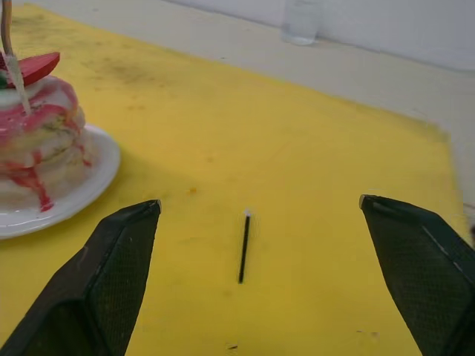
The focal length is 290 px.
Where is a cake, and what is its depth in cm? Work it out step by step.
Pixel: (47, 159)
Endpoints: (47, 70), (47, 211)
Span in the image = 211 - 70 = 141 px
Actual span ≈ 8.6 cm
Distance from the camera = focal length * actual span / span in the image = 290 * 8.6 / 141 = 17.7 cm
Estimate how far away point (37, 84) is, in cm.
17.0
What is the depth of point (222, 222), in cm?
19.7
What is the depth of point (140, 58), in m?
0.380
